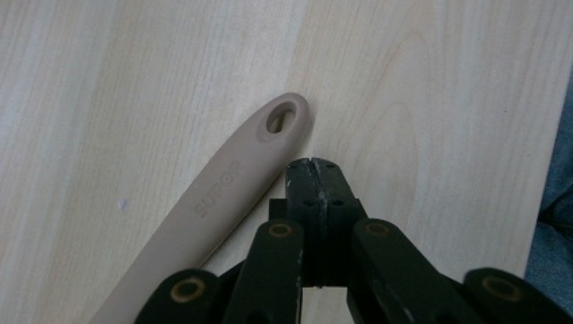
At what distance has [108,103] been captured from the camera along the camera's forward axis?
0.424ft

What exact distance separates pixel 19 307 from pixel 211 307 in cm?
13.4

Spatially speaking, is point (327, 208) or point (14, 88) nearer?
point (327, 208)

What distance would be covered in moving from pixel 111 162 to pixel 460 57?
157mm

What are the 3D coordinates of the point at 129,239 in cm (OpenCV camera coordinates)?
(-6.8, 3.4, 12.7)

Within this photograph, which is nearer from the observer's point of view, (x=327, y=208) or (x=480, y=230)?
(x=327, y=208)

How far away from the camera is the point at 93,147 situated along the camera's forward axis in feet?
0.423

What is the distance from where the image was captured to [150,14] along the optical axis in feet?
0.427

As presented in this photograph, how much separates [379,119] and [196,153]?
79 millimetres

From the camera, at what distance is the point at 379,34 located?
0.125 meters

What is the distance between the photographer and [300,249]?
0.063 meters

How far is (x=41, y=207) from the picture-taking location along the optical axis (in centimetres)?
12.9

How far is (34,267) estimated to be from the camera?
0.420 ft

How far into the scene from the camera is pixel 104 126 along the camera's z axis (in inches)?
5.08

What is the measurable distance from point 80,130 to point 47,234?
48mm

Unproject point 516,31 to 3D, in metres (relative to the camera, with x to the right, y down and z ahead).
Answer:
(0.097, -0.055, 0.123)

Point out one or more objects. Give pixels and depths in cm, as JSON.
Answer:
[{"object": "handle", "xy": [230, 196], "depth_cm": 12.0}]
